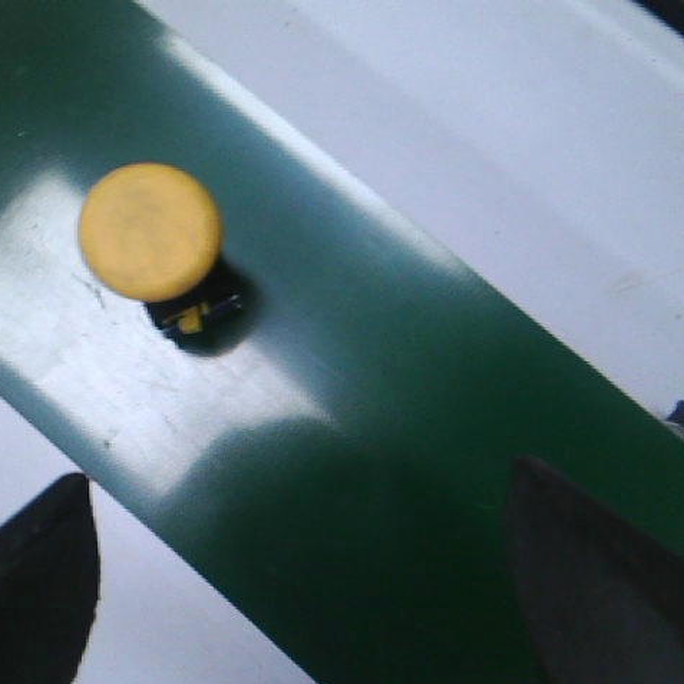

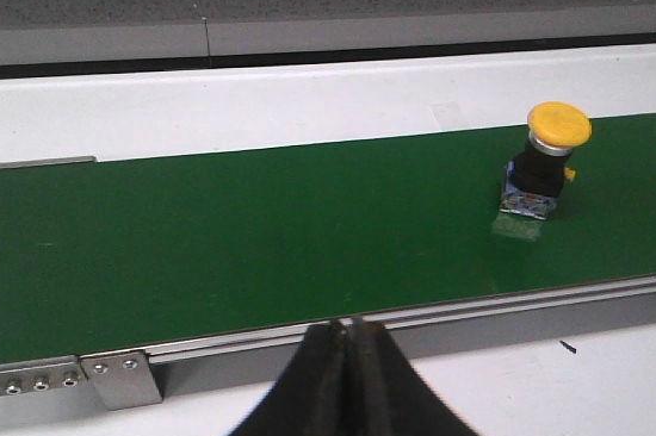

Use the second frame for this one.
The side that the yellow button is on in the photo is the right.
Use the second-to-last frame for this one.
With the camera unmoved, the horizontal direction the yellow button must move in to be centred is right.
